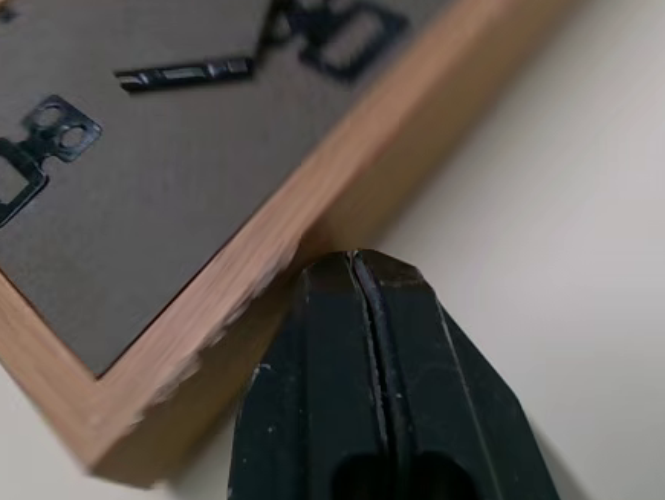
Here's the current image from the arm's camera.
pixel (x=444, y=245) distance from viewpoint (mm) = 121
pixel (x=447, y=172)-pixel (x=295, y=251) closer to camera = pixel (x=295, y=251)
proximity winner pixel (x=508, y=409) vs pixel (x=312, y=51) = pixel (x=508, y=409)
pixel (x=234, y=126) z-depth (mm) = 102
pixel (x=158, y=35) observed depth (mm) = 115
